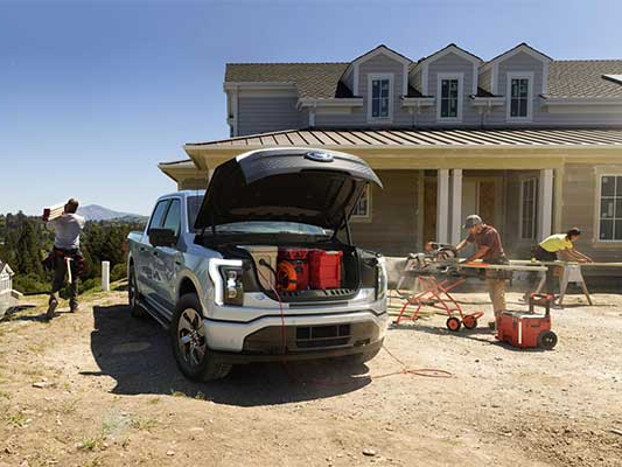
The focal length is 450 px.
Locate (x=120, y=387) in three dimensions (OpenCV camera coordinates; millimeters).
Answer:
(-1766, 1424, 4145)

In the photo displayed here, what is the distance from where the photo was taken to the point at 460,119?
1531cm

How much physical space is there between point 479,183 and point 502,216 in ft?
4.25

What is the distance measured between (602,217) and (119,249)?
4863 centimetres

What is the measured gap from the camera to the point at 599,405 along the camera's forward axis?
385cm

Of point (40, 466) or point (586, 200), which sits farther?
point (586, 200)

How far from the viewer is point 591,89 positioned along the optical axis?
1600cm

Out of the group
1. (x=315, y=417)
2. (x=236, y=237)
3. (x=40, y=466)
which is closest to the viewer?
(x=40, y=466)

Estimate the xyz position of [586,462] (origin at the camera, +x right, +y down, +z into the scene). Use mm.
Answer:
(1693, 1411, 2806)

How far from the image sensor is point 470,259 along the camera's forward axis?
646 centimetres

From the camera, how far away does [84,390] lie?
393 centimetres

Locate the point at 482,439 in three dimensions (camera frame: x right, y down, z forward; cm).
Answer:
(118, 141, 312)

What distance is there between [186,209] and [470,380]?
137 inches

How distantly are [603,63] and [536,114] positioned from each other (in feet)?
20.5

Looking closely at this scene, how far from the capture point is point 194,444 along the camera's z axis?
2.71 meters

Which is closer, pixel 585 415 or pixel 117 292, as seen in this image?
pixel 585 415

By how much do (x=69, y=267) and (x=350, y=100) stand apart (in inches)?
430

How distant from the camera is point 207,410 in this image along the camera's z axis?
3230 mm

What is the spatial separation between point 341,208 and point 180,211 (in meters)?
1.88

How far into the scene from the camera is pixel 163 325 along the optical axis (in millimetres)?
4984

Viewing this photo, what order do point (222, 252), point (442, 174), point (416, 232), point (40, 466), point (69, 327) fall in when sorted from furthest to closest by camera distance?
1. point (416, 232)
2. point (442, 174)
3. point (69, 327)
4. point (222, 252)
5. point (40, 466)

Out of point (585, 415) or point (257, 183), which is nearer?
point (585, 415)

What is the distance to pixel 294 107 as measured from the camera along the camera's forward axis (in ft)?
55.3
